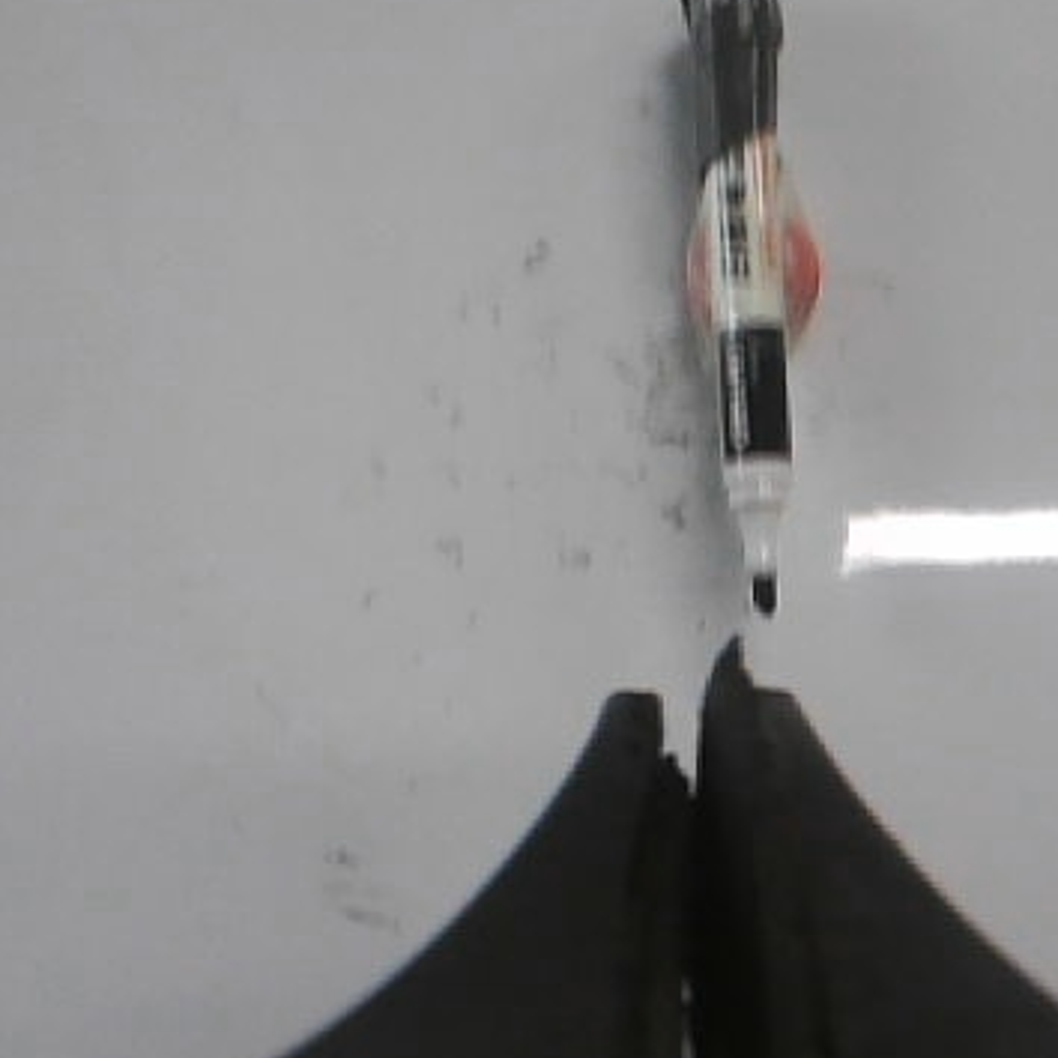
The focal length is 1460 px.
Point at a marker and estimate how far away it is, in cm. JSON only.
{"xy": [736, 267], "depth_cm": 30.6}
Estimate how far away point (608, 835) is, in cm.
9.8
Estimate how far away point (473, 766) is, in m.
0.321
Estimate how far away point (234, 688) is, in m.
0.324
